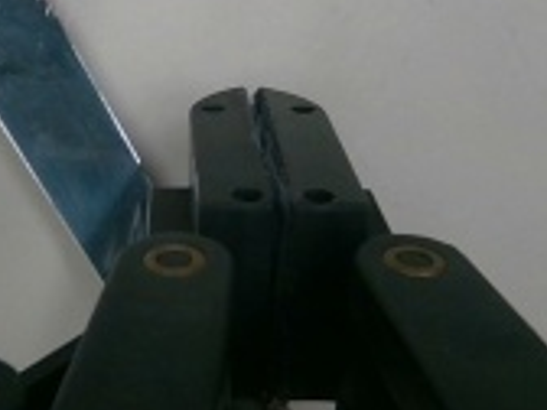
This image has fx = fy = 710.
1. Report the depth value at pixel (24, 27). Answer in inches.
4 inches.
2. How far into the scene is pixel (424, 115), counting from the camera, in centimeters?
12 centimeters.
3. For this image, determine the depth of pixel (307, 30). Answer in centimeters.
11 centimeters.
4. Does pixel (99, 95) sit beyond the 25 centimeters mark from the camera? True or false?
False.
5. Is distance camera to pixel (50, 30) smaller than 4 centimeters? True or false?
False.
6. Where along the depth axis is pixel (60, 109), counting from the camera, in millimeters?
104 millimeters.
